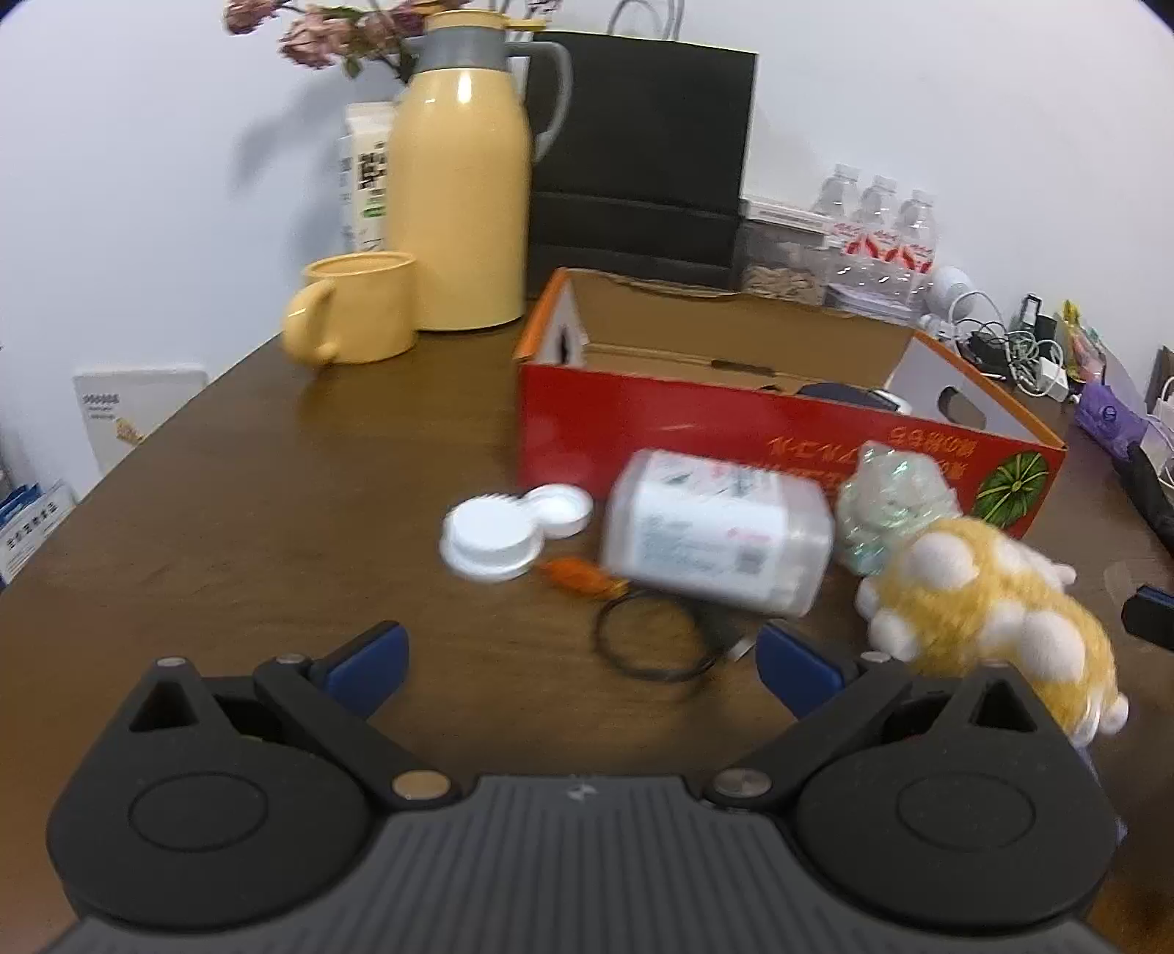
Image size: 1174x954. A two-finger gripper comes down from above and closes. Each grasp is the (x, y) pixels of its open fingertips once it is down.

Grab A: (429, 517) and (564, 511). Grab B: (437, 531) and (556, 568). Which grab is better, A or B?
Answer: B

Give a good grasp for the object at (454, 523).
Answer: [[421, 545], [566, 548]]

